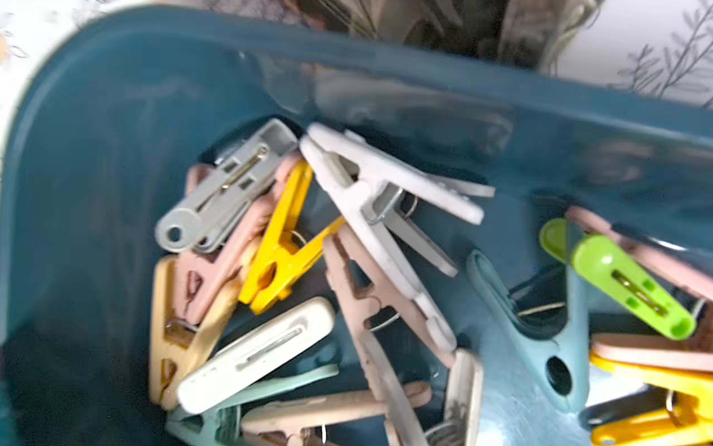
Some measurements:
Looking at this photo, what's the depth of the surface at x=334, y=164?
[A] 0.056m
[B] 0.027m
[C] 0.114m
[C] 0.114m
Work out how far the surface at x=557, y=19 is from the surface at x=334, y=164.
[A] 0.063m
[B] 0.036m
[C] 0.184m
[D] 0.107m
[A] 0.063m
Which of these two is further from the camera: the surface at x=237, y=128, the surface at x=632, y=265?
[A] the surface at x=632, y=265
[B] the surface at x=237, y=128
[B] the surface at x=237, y=128
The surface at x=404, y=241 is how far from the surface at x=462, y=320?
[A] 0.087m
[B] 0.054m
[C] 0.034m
[C] 0.034m
